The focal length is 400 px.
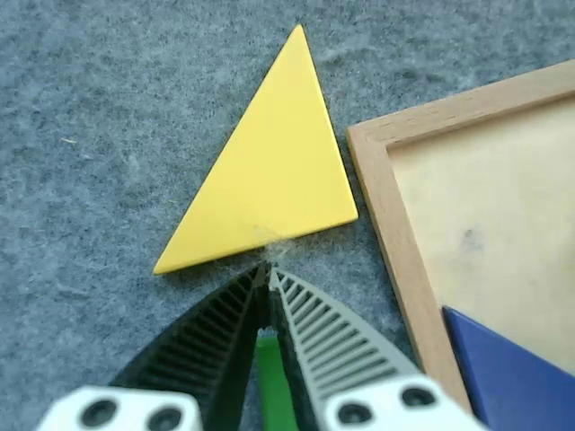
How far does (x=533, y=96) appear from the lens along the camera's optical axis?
0.13 m

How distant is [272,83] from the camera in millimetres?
133

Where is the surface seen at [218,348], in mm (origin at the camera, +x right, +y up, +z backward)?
(-15, -30, -90)

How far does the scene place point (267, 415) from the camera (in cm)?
12.3

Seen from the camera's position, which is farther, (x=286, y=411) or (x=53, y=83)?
(x=53, y=83)

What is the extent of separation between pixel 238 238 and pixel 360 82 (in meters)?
0.07

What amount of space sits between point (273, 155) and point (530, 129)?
0.277 ft

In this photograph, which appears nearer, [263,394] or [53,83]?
[263,394]

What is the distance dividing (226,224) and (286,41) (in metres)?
0.07

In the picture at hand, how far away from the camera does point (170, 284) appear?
13.6 centimetres

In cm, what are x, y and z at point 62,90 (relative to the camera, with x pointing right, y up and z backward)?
(-7.9, 4.4, -14.4)

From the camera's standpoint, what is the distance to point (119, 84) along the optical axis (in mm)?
144

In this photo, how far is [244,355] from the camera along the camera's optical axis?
0.329ft

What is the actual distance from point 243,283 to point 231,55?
80mm

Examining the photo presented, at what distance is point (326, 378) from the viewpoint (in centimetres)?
7.7

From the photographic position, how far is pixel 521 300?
0.422 feet

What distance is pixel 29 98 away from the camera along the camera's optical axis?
14.5 centimetres

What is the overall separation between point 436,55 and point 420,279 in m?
0.08

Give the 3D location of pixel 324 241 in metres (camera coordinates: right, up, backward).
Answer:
(0.013, -0.009, -0.135)

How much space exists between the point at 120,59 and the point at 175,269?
3.05 inches
